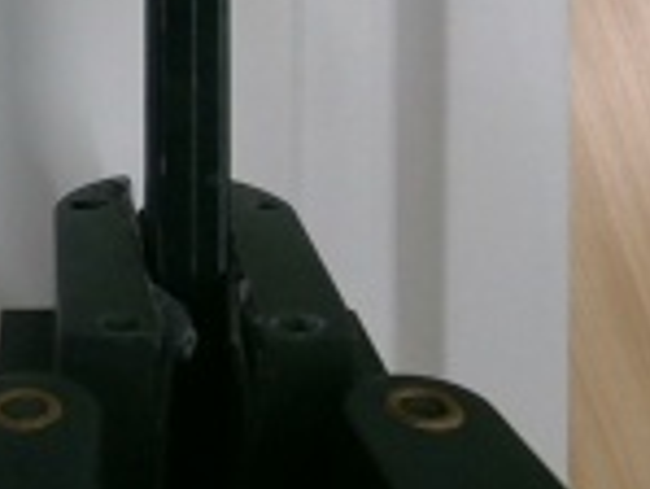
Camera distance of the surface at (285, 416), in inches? Approximately 3 in
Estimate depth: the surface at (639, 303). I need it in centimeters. Approximately 33 cm
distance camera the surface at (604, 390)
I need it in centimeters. Approximately 32 cm
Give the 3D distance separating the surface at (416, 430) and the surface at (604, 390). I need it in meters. Approximately 0.26 m
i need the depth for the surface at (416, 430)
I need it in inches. Approximately 3 in
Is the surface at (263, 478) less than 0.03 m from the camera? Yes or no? No
